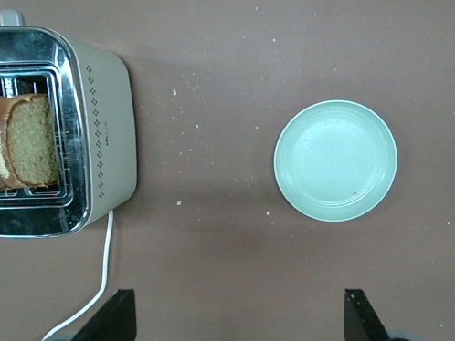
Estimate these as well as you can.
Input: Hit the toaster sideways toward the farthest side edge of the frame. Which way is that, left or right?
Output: right
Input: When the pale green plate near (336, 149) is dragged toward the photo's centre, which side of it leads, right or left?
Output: left
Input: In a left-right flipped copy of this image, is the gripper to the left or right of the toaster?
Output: left
